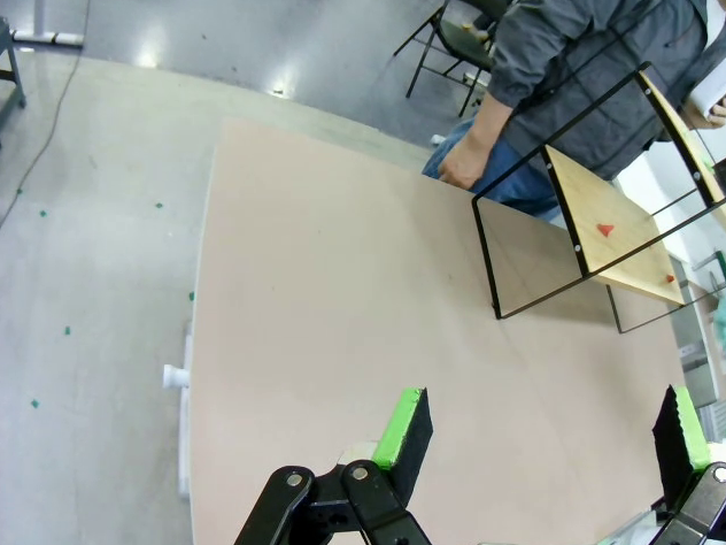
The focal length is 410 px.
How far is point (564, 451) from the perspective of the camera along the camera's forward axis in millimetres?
605

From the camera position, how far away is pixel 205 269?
0.438 meters

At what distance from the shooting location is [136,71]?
4.462 ft

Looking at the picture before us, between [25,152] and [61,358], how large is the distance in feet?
2.323

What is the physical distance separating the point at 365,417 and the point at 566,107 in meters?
0.647

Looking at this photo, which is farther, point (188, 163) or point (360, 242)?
point (188, 163)

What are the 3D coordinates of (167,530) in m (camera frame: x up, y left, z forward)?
(-0.642, 0.502, 0.823)

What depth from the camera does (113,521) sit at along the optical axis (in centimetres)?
76.2

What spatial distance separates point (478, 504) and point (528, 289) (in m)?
0.410

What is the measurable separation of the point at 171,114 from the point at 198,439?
1.388 meters

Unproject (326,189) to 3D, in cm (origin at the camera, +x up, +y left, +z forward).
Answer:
(12.2, 5.3, 59.6)

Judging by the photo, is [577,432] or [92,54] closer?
[577,432]

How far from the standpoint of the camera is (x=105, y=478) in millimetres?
804

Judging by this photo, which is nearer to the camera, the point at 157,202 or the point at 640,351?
the point at 640,351

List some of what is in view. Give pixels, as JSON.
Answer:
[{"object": "shelf", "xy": [628, 255]}]

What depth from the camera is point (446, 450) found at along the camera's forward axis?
50.0 cm

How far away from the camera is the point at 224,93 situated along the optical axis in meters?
1.552

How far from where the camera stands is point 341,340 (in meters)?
0.499
